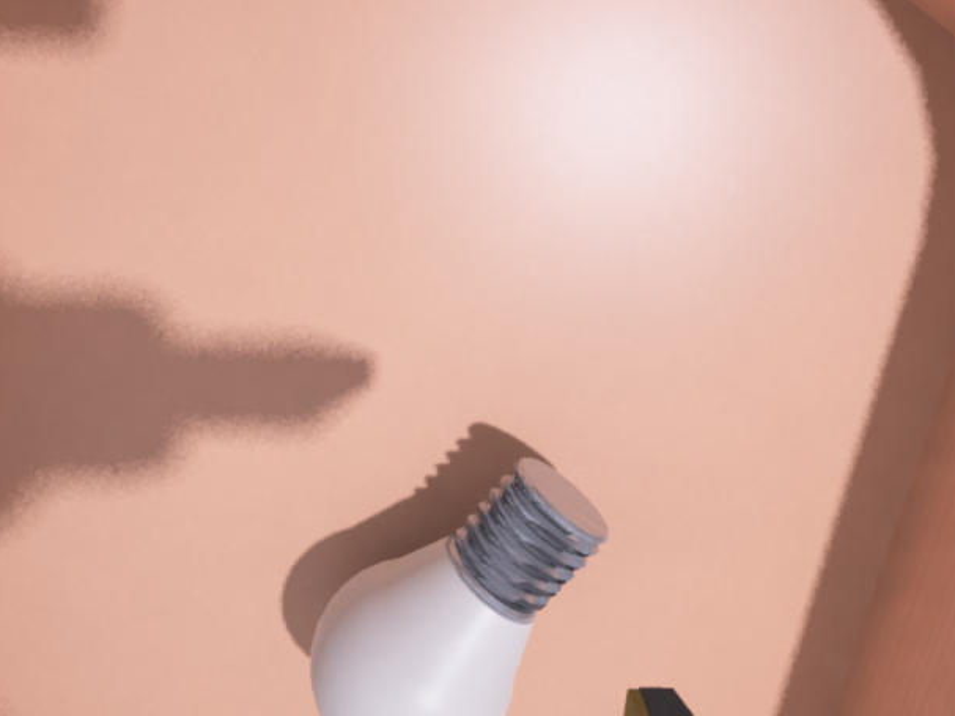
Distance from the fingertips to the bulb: 8.5 cm.
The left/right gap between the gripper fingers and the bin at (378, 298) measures 0.7 cm to the right.
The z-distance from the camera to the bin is 18.7 cm.
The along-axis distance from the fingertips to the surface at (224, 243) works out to 10.7 cm.
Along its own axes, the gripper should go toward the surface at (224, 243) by 2.7 cm to the left and 2.7 cm up.
